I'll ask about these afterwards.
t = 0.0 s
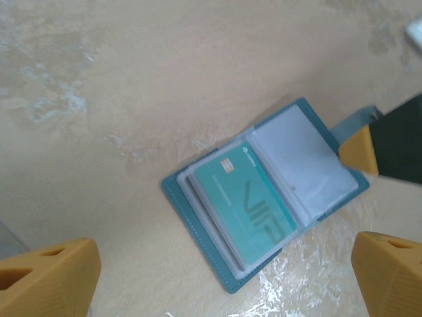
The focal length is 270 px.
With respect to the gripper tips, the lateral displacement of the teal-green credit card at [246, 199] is 19 millimetres to the right.
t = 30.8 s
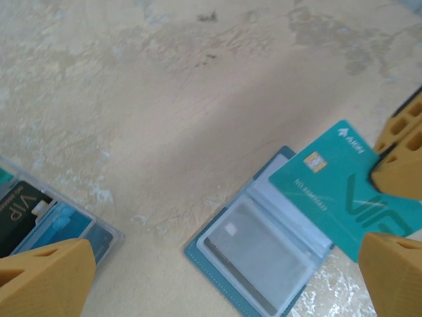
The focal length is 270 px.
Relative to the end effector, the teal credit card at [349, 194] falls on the right.
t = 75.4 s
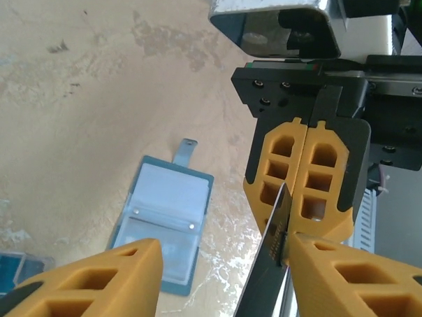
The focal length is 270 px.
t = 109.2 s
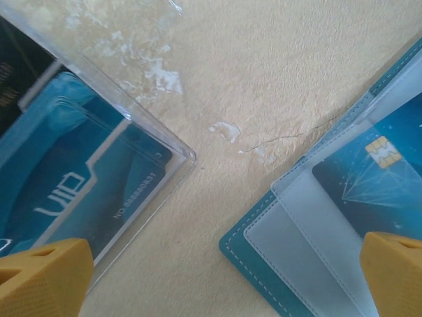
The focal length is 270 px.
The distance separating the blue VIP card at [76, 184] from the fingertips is 64 millimetres.
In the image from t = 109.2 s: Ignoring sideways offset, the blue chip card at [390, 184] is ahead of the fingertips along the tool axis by 29 millimetres.
